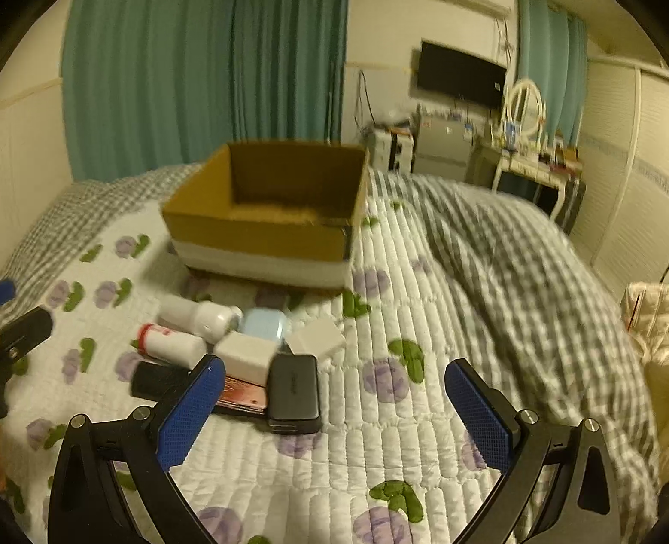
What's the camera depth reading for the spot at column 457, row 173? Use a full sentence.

The scene depth at the spot at column 457, row 173 is 1.69 m.

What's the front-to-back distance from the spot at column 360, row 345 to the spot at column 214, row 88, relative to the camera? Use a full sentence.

Taking the spot at column 360, row 345 as the reference, the spot at column 214, row 88 is farther away by 1.24 m.

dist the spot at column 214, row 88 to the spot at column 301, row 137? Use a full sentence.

The spot at column 301, row 137 lies at a distance from the spot at column 214, row 88 of about 0.86 m.

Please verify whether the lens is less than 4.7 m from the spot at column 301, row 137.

yes

